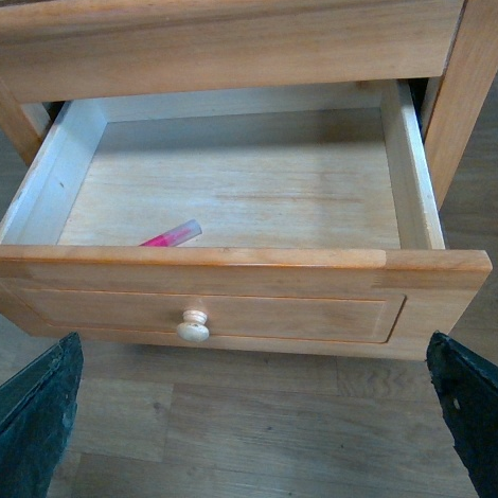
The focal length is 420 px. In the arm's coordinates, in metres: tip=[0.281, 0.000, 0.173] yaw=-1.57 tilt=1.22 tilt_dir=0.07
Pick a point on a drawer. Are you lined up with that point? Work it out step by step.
Drawer: pixel (319, 254)
Spot straight below the gripper: below the picture
Error right in the picture ≈ 0.034 m
Error up in the picture ≈ 0.111 m
Picture right, in the arm's axes = (cos(yaw), sin(yaw)) = (cos(-1.57), sin(-1.57)) = (0.001, -1.000)
Picture up, in the arm's axes = (-sin(yaw), cos(yaw)) = (1.000, 0.001)
Move = error right × picture right + error up × picture up = 0.034 × (0.001, -1.000) + 0.111 × (1.000, 0.001) = (0.111, -0.034) m
New position = tip + move = (0.281, 0.000) + (0.111, -0.034) = (0.392, -0.034) m
Distance to move = √(0.111² + (-0.034)²) = 0.116 m
Lined up (within 0.02 m)? 0.116 ≥ 0.02, so no
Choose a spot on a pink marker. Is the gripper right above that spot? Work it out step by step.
Pink marker: pixel (177, 235)
Spot straight below the gripper: below the picture
Error right in the picture ≈ -0.083 m
Error up in the picture ≈ 0.221 m
Picture right, in the arm's axes = (cos(yaw), sin(yaw)) = (cos(-1.57), sin(-1.57)) = (0.001, -1.000)
Picture up, in the arm's axes = (-sin(yaw), cos(yaw)) = (1.000, 0.001)
Move = error right × picture right + error up × picture up = -0.083 × (0.001, -1.000) + 0.221 × (1.000, 0.001) = (0.221, 0.083) m
New position = tip + move = (0.281, 0.000) + (0.221, 0.083) = (0.502, 0.083) m
Distance to move = √(0.221² + 0.083²) = 0.236 m
Lined up (within 0.02 m)? 0.236 ≥ 0.02, so no
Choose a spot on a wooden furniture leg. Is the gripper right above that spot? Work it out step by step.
Wooden furniture leg: pixel (491, 16)
Spot straight below the gripper: below the picture
Error right in the picture ≈ 0.168 m
Error up in the picture ≈ 0.254 m
Picture right, in the arm's axes = (cos(yaw), sin(yaw)) = (cos(-1.57), sin(-1.57)) = (0.001, -1.000)
Picture up, in the arm's axes = (-sin(yaw), cos(yaw)) = (1.000, 0.001)
Move = error right × picture right + error up × picture up = 0.168 × (0.001, -1.000) + 0.254 × (1.000, 0.001) = (0.254, -0.168) m
New position = tip + move = (0.281, 0.000) + (0.254, -0.168) = (0.535, -0.168) m
Distance to move = √(0.254² + (-0.168)²) = 0.305 m
Lined up (within 0.02 m)? 0.305 ≥ 0.02, so no
